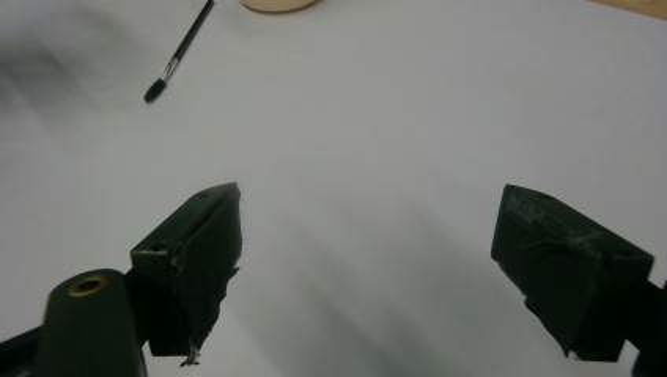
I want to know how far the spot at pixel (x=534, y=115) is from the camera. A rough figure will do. It's roughly 24 cm from the lens.
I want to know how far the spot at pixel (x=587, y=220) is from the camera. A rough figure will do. It's roughly 8 cm from the lens.
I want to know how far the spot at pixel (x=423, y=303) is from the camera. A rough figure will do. It's roughly 17 cm from the lens.
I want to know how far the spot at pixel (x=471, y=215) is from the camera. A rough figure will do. It's roughly 19 cm from the lens.
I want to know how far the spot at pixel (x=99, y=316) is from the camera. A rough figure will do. It's roughly 6 cm from the lens.
